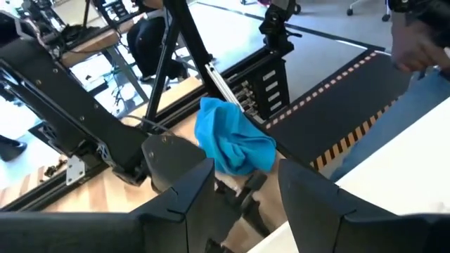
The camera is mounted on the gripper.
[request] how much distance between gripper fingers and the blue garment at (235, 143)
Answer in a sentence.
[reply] The distance from the fingertips to the blue garment at (235, 143) is 0.311 meters.
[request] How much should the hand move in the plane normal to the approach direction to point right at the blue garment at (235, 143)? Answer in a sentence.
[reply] To line the gripper up with the blue garment at (235, 143) in its own frame, it should move 0.003 meters to the right and 0.114 meters down.
